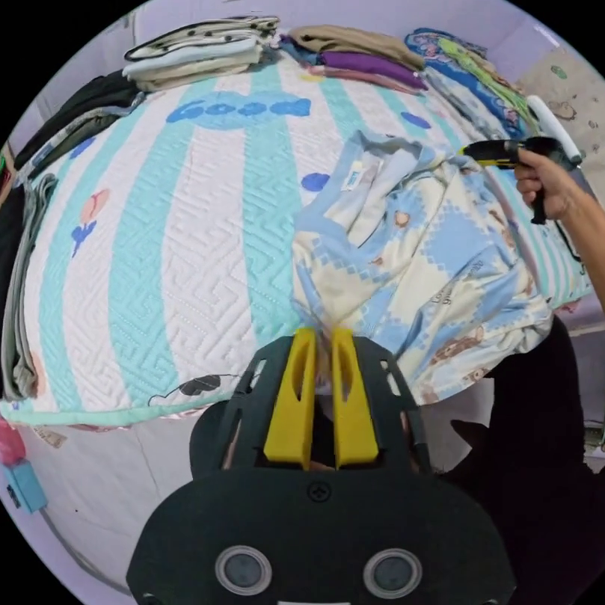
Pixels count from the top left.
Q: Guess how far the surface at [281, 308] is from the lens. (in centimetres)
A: About 21.2 cm.
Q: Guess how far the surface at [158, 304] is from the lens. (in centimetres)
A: About 19.1 cm.
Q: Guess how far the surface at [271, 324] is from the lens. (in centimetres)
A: About 20.9 cm.
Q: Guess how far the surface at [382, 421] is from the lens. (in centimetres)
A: About 6.4 cm.
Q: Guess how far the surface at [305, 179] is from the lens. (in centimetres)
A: About 25.2 cm.
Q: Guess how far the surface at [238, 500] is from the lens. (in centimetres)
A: About 3.9 cm.
